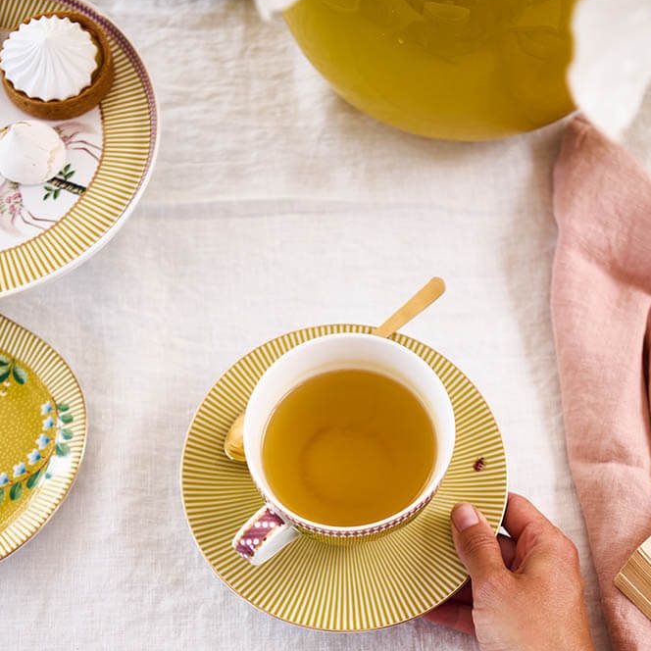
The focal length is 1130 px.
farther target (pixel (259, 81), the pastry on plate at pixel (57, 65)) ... pixel (259, 81)
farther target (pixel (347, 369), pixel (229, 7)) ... pixel (229, 7)
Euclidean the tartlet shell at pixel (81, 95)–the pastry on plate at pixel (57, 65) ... 1.8 centimeters
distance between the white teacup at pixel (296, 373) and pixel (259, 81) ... 22.1 centimeters
